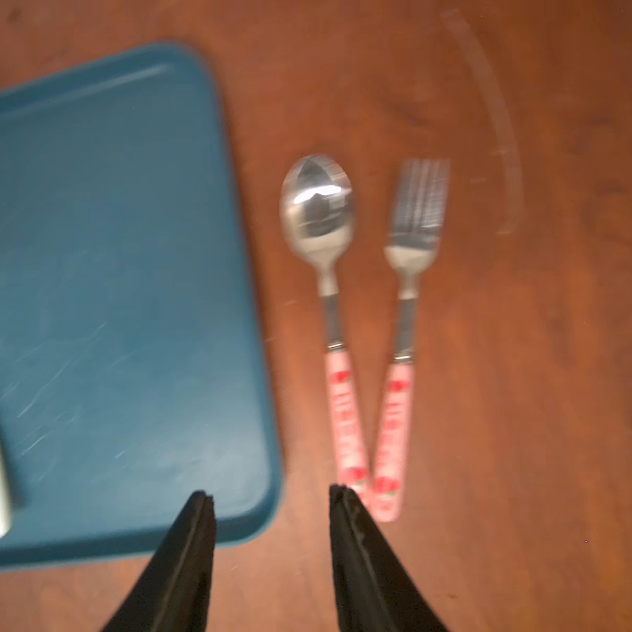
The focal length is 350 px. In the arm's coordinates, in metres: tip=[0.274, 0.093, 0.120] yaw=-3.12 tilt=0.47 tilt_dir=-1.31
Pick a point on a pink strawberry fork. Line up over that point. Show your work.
Pink strawberry fork: at (417, 218)
Going straight down, the gripper lands at: (303, 405)
Error right in the picture ≈ 0.061 m
Error up in the picture ≈ 0.099 m
Picture right, in the arm's axes = (cos(yaw), sin(yaw)) = (cos(-3.12), sin(-3.12)) = (-1.000, -0.022)
Picture up, in the arm's axes = (-sin(yaw), cos(yaw)) = (0.022, -1.000)
Move = error right · picture right + error up · picture up = 0.061 · (-1.000, -0.022) + 0.099 · (0.022, -1.000) = (-0.059, -0.100) m
Target = tip + move = (0.274, 0.093) + (-0.059, -0.100) = (0.215, -0.007) m
Length of the move = √((-0.059)² + (-0.100)²) = 0.116 m
Lined up before the move (within 0.02 m)? 0.116 ≥ 0.02, so no
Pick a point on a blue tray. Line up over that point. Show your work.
Blue tray: at (69, 180)
Going straight down, the gripper lands at: (303, 405)
Error right in the picture ≈ -0.146 m
Error up in the picture ≈ 0.124 m
Picture right, in the arm's axes = (cos(yaw), sin(yaw)) = (cos(-3.12), sin(-3.12)) = (-1.000, -0.022)
Picture up, in the arm's axes = (-sin(yaw), cos(yaw)) = (0.022, -1.000)
Move = error right · picture right + error up · picture up = -0.146 · (-1.000, -0.022) + 0.124 · (0.022, -1.000) = (0.149, -0.121) m
Target = tip + move = (0.274, 0.093) + (0.149, -0.121) = (0.423, -0.028) m
Length of the move = √(0.149² + (-0.121)²) = 0.192 m
Lined up before the move (within 0.02 m)? 0.192 ≥ 0.02, so no
